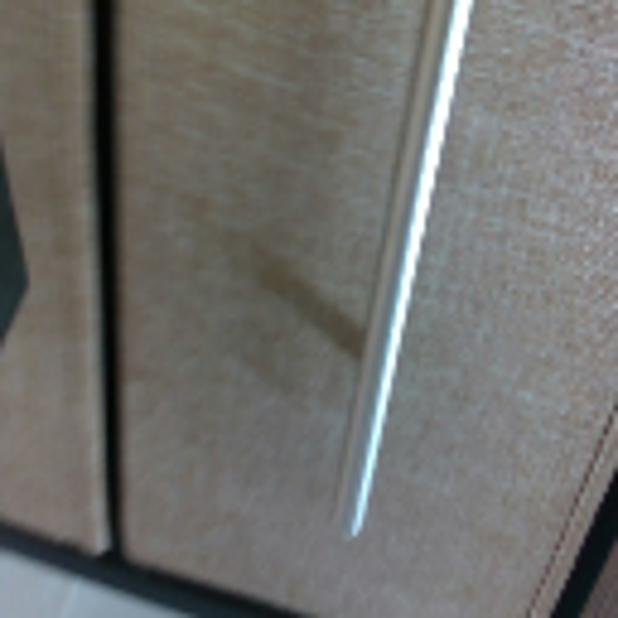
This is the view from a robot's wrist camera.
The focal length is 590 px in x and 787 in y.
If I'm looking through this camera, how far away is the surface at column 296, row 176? 8.4 in
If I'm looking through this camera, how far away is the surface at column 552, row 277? 8.4 in
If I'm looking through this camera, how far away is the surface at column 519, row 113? 7.6 in
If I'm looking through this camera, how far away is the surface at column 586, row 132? 7.6 in
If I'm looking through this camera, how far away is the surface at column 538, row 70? 7.4 in
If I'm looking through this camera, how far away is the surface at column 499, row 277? 8.5 in
